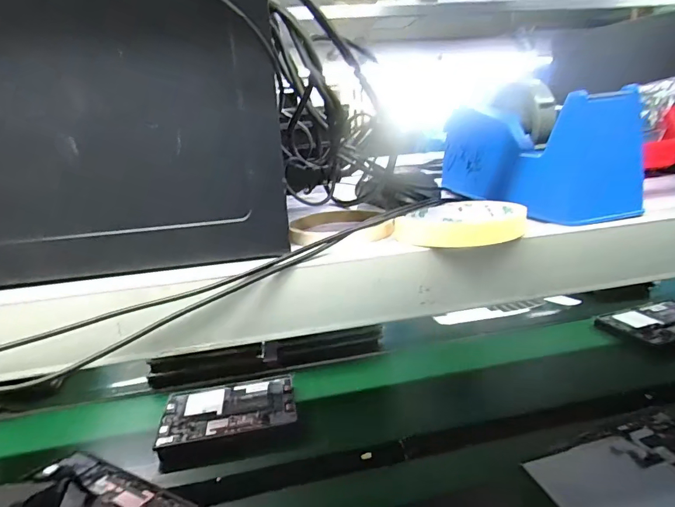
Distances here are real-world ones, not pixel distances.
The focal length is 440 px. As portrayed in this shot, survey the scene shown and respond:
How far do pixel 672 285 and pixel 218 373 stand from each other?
4.020 feet

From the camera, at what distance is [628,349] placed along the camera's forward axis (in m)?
1.056

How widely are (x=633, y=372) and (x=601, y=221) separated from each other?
94.3cm

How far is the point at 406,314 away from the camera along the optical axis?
305 mm

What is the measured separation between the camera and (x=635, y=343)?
1.045 metres

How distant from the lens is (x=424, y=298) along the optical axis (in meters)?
0.303

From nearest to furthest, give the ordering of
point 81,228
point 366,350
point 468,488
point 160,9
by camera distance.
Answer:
point 160,9, point 81,228, point 468,488, point 366,350

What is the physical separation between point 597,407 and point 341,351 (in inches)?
21.17

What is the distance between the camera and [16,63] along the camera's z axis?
0.239 m

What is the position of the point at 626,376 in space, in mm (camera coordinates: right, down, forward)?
(694, 296, 1057)

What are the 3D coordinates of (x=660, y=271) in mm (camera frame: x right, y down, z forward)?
(248, 14, 338)

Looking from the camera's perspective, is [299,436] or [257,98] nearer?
[257,98]

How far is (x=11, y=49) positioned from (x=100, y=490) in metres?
0.593

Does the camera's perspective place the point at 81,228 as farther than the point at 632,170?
No

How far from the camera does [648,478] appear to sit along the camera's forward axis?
0.645 meters

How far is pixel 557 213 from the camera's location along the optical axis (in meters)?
0.335

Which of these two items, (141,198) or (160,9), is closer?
(160,9)

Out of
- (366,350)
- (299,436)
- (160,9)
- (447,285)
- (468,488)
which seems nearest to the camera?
(160,9)

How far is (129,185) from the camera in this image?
266 mm

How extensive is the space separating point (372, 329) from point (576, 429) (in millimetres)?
468

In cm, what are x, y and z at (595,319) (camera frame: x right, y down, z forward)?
(66.8, 17.0, 113.9)

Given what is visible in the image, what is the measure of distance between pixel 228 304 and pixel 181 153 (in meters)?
0.096

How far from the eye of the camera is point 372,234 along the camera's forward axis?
330 millimetres
